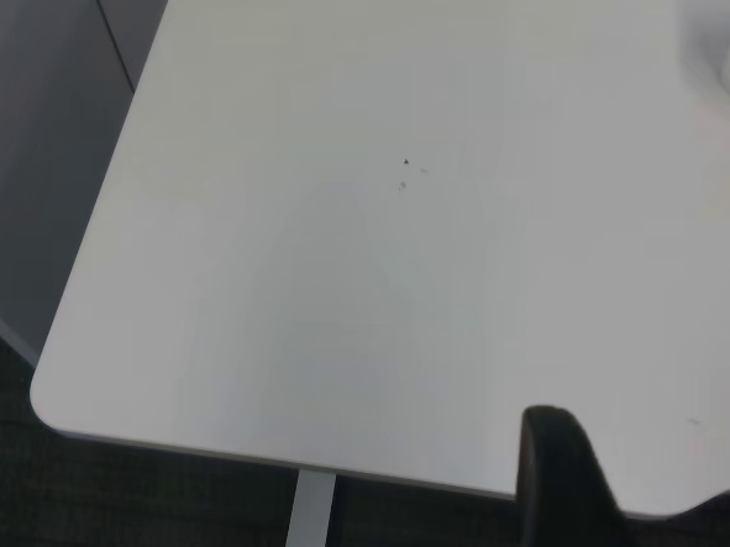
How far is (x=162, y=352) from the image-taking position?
0.51 metres

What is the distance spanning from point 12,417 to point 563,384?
3.680ft

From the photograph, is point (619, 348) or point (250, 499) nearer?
point (619, 348)

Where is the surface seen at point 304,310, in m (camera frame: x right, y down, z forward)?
(-0.041, 0.025, 0.517)

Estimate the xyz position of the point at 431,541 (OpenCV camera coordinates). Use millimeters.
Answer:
(106, 426, 1196)

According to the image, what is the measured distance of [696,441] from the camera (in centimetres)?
46.7

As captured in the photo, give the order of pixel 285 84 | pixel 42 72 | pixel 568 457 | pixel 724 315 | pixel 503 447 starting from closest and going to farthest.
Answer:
pixel 568 457 → pixel 503 447 → pixel 724 315 → pixel 285 84 → pixel 42 72

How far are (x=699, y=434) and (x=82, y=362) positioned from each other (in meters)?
0.40

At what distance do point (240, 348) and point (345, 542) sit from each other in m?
0.79

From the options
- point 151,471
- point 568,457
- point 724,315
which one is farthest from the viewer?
point 151,471

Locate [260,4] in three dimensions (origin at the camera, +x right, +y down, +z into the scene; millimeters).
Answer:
(-89, -228, 651)

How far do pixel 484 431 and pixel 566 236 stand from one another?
0.515 ft

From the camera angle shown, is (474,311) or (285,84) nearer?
(474,311)

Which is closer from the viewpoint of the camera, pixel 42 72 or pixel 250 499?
pixel 42 72

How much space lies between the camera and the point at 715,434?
0.47 meters

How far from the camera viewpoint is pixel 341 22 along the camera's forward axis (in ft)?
2.10

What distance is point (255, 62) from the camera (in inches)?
24.48

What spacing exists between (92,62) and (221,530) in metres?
0.73

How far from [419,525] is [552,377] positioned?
79.5cm

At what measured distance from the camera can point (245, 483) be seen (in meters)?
1.25

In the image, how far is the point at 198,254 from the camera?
0.54m

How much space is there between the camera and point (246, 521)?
122.2cm

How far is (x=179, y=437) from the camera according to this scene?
1.572 feet
